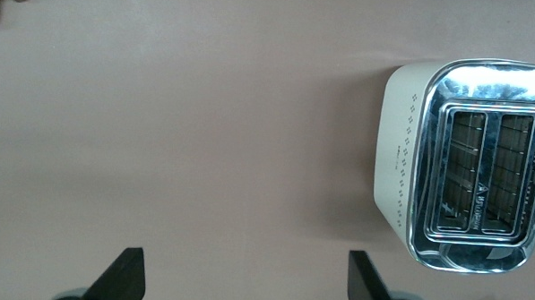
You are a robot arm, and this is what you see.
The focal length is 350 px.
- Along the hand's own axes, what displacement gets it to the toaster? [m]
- 0.241 metres right, 0.006 metres up and 0.242 metres forward to reach the toaster.
